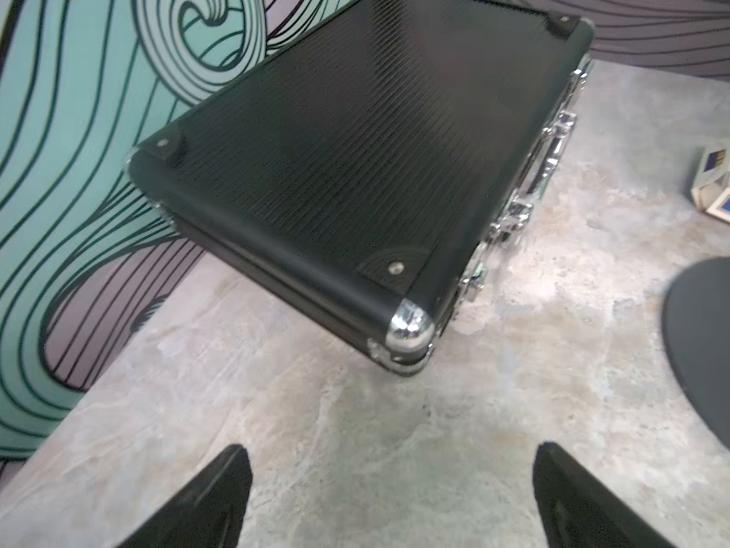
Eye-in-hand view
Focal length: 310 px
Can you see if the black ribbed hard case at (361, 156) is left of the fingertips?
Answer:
Yep
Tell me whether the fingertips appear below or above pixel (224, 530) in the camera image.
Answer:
In the camera image, the fingertips are above pixel (224, 530).
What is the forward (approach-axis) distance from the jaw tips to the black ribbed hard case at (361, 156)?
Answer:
Roughly 0.131 m ahead of the tips.
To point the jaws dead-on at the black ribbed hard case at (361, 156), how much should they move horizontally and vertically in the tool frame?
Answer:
The gripper should go 0.017 m left and 0.067 m up.
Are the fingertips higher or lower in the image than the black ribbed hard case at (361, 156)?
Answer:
The fingertips are lower in the image.
